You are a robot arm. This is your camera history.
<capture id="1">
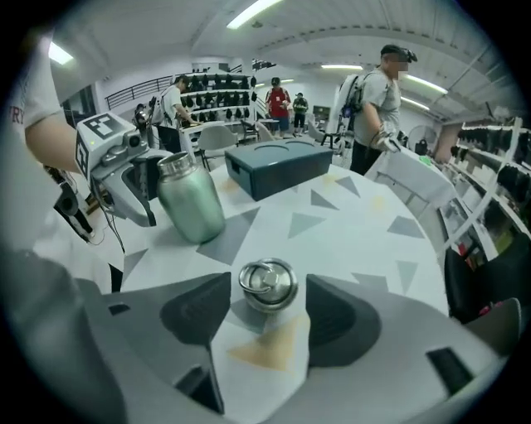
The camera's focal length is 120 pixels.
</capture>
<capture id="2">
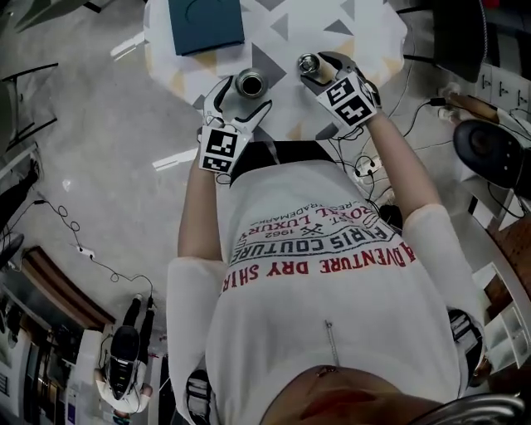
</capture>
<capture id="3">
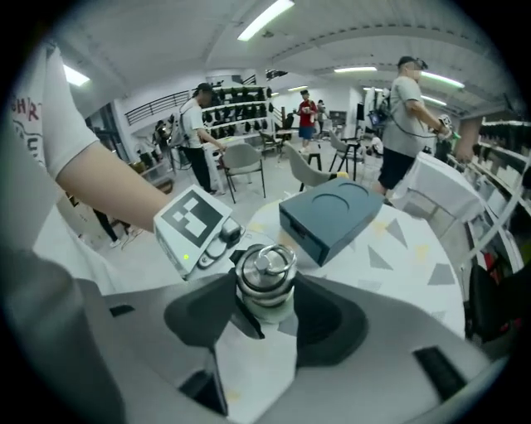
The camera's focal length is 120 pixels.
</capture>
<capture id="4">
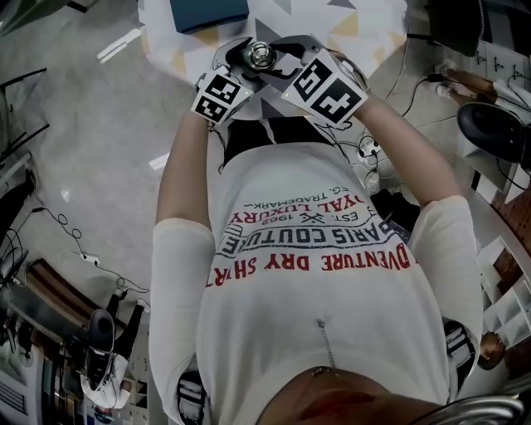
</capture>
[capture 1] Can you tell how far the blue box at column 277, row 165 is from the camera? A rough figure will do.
Its depth is about 220 mm.
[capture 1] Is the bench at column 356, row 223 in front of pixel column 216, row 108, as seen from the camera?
Yes
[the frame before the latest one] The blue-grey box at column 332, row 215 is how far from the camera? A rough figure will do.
The camera is 230 mm from the blue-grey box at column 332, row 215.
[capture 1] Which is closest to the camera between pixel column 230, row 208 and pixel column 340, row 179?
Pixel column 230, row 208 is closer to the camera.
